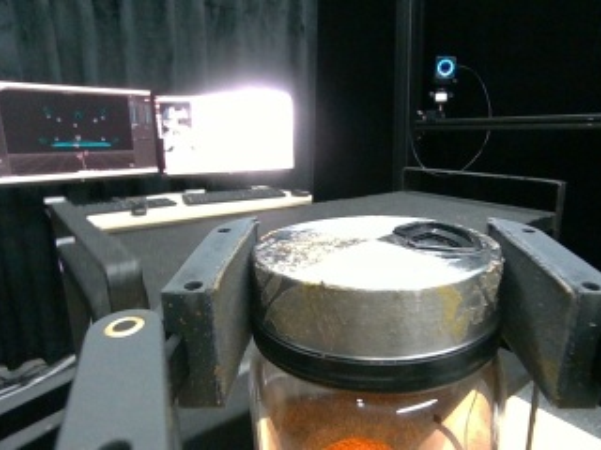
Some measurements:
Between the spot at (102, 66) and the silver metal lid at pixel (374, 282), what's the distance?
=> 2.007 m.
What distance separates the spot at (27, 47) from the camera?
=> 1.661 m.
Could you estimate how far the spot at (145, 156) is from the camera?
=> 1.792 m.
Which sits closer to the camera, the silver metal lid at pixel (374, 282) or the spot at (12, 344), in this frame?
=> The silver metal lid at pixel (374, 282).
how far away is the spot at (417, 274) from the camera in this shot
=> 0.076 m.
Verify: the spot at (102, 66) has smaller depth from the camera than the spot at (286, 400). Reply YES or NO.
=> NO.
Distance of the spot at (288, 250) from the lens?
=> 0.092 m.
